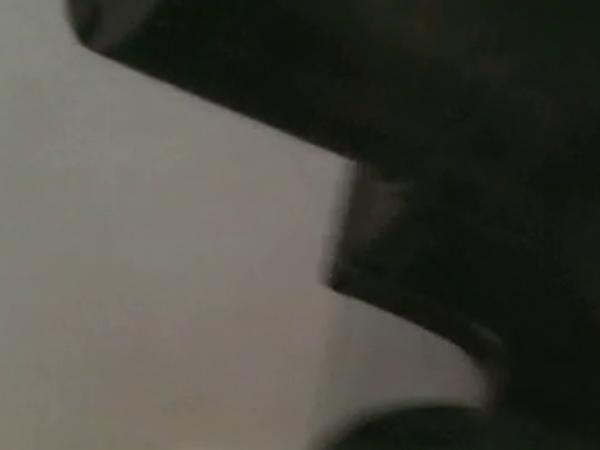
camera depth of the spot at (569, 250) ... 75 mm
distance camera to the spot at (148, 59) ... 72 mm
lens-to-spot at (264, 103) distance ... 73 mm
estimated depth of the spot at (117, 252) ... 77 mm
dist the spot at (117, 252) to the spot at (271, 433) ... 21 mm
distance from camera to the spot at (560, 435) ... 81 mm
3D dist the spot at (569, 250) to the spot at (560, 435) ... 19 mm
